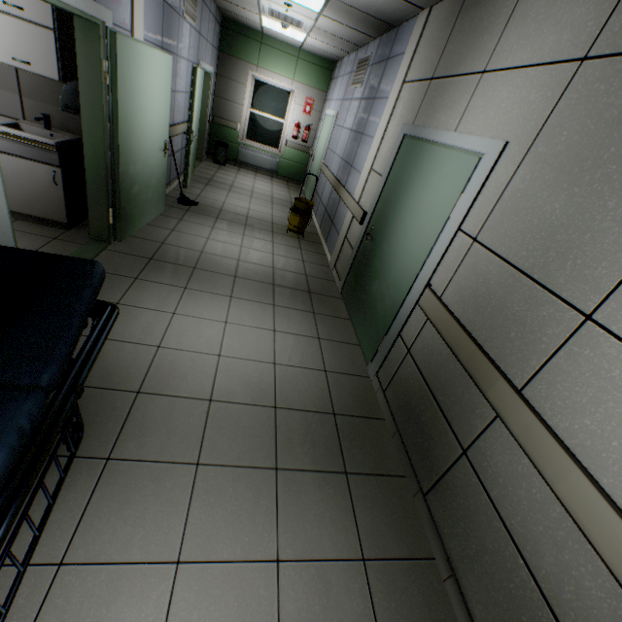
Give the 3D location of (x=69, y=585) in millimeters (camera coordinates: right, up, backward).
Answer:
(-1053, -1197, -1355)

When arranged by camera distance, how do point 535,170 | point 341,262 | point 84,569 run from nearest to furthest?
point 84,569
point 535,170
point 341,262

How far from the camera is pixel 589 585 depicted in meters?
1.18

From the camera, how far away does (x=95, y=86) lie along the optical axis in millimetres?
2887

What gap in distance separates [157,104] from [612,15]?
4.27 m

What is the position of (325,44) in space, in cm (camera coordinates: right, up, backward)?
(31, 578, -674)

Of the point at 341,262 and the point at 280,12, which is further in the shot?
the point at 280,12

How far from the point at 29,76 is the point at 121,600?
475 cm

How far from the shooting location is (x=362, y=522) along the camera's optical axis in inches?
76.5

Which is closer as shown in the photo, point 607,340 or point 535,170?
point 607,340

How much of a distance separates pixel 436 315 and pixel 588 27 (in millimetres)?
1713

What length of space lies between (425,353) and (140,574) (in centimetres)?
212

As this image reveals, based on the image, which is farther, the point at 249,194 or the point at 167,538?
the point at 249,194

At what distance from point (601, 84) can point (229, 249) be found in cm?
406

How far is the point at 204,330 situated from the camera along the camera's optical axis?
2969mm

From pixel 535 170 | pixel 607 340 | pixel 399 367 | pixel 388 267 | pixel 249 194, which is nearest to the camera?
pixel 607 340

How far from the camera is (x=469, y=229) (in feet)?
7.13

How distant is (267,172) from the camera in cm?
977

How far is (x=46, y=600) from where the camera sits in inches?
51.3

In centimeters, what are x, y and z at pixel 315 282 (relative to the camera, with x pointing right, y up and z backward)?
(6, 42, -455)

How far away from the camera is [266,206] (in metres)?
7.01

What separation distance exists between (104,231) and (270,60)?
7.50 metres

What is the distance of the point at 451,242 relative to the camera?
2.33 meters
